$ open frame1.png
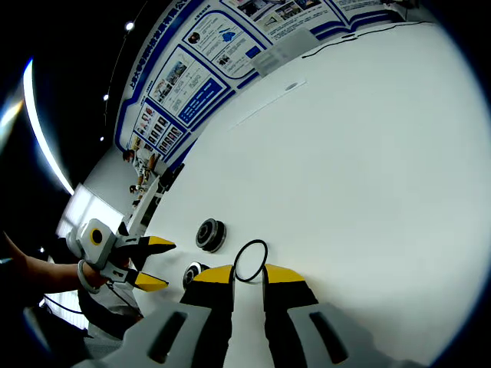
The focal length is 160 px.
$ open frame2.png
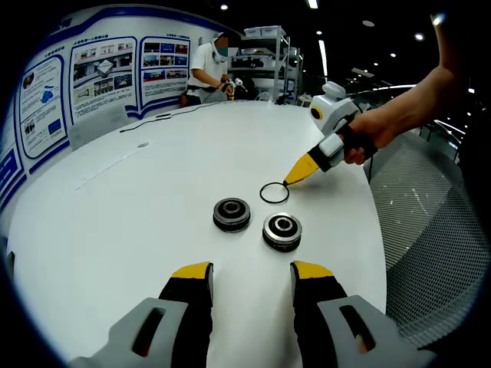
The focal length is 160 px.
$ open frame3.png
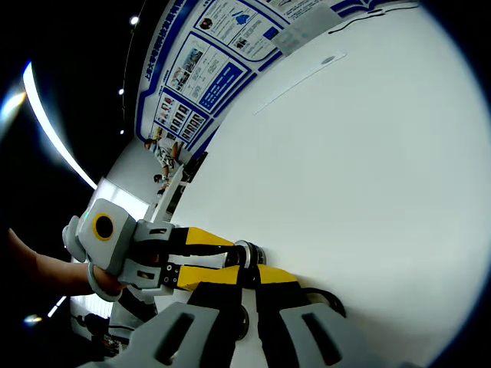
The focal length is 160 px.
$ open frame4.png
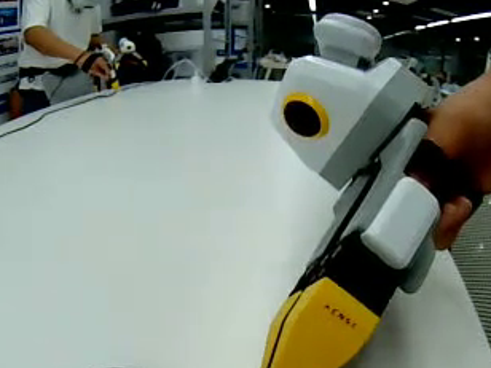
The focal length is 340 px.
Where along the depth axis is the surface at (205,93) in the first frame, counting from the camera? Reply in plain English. Estimated at 2032 millimeters.
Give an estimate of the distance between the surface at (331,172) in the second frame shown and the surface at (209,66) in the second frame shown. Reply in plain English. ~1581 millimeters
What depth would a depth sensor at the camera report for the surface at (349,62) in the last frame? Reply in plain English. I'd say 172 millimeters.
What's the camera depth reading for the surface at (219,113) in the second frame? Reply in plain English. Somewhere near 830 millimeters.
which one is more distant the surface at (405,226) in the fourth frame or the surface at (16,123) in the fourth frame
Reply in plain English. The surface at (16,123) in the fourth frame sits farther back.
